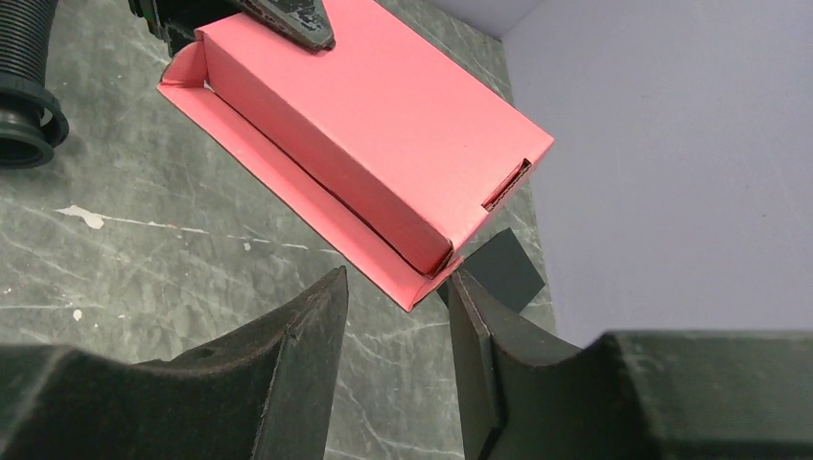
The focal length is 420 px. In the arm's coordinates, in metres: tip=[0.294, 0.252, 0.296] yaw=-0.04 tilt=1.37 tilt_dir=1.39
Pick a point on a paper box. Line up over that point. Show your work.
Paper box: at (374, 134)
Where the gripper would land: (398, 280)
Offset right in the image ≈ -0.020 m
Offset up in the image ≈ 0.047 m
Image right, in the arm's axes = (cos(yaw), sin(yaw)) = (cos(-0.04), sin(-0.04)) = (0.999, -0.040)
Image up, in the arm's axes = (-sin(yaw), cos(yaw)) = (0.040, 0.999)
Move = offset right · image right + offset up · image up = -0.020 · (0.999, -0.040) + 0.047 · (0.040, 0.999) = (-0.018, 0.048) m
New position = tip + move = (0.294, 0.252) + (-0.018, 0.048) = (0.276, 0.300) m
Distance to move = √((-0.018)² + 0.048²) = 0.051 m
Lined up to begin with (within 0.02 m)? 0.051 ≥ 0.02, so no
